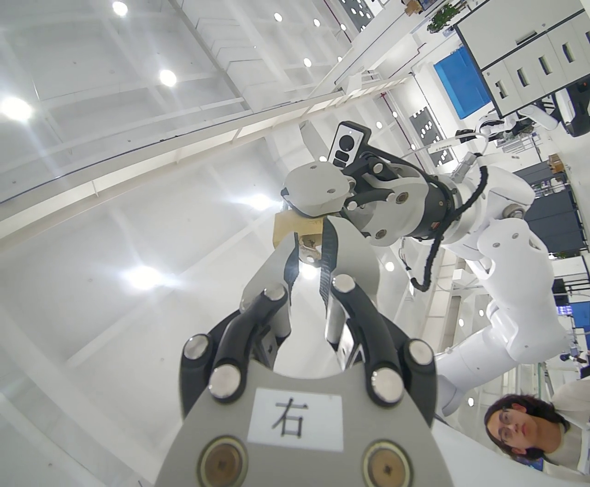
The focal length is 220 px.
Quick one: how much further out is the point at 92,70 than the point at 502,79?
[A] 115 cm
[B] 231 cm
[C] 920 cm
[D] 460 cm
[B]
